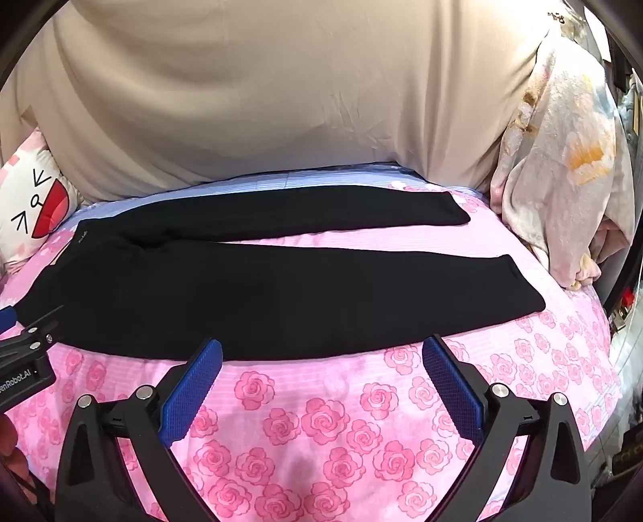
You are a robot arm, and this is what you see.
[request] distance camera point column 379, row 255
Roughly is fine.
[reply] 32 centimeters
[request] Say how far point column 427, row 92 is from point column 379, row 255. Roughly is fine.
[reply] 37 centimeters
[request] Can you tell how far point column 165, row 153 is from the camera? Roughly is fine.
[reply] 36 centimeters
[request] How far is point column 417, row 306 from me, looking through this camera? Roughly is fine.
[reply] 25 centimeters
